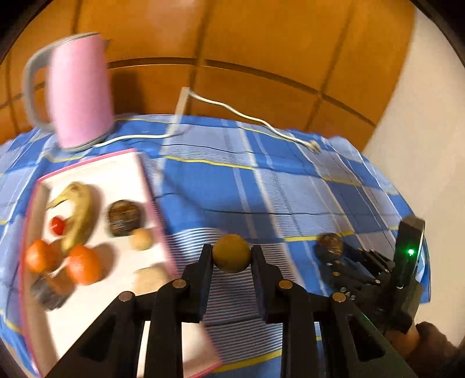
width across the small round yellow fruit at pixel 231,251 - 2.5 cm
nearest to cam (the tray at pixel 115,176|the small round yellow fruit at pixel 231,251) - the small round yellow fruit
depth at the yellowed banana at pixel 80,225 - 14.4 cm
